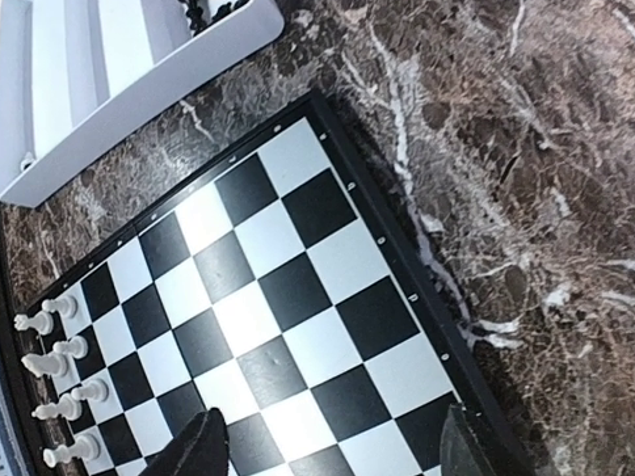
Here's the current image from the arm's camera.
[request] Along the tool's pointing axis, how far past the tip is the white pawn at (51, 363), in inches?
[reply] 4.9 inches
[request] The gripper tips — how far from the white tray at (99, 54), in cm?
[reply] 35.7 centimeters
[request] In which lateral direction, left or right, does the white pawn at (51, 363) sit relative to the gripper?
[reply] left
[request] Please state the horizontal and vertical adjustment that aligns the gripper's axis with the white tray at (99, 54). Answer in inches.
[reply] left: 7.8 inches and up: 2.4 inches
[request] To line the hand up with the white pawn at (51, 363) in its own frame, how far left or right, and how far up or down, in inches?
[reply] left: 7.7 inches and down: 4.8 inches
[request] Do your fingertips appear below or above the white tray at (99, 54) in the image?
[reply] below
